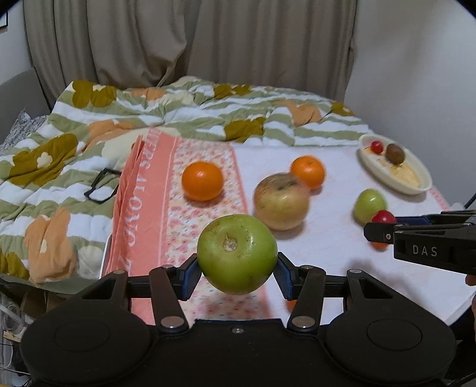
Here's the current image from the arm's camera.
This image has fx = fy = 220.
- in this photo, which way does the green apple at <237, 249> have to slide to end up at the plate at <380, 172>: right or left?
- right
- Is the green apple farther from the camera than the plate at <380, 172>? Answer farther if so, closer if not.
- closer
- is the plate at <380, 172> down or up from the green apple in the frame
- up
